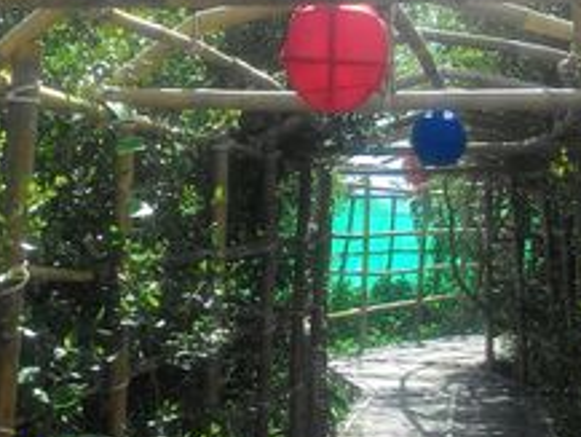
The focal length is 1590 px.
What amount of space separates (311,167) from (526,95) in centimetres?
383

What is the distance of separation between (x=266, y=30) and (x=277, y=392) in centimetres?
207

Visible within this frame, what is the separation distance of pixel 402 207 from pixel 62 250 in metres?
19.6

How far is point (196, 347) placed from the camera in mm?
6784

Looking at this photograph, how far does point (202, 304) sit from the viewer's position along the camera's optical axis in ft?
22.6

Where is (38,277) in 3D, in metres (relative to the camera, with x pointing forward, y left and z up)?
(4.88, 0.78, -0.18)

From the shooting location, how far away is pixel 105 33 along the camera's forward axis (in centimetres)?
577

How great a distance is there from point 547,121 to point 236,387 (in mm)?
3166

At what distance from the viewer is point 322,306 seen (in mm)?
10004

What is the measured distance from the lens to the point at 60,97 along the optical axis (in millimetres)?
4816

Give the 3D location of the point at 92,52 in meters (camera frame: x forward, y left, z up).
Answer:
(5.52, 0.69, 0.58)

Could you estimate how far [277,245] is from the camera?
8.66 metres

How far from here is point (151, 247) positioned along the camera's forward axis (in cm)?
594

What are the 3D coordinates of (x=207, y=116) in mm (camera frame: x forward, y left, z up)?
(7042, 370, 451)

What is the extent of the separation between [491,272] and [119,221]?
945 centimetres

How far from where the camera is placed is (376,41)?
4.26 metres

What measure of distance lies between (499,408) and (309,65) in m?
8.74

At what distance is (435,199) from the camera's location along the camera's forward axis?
23162 mm
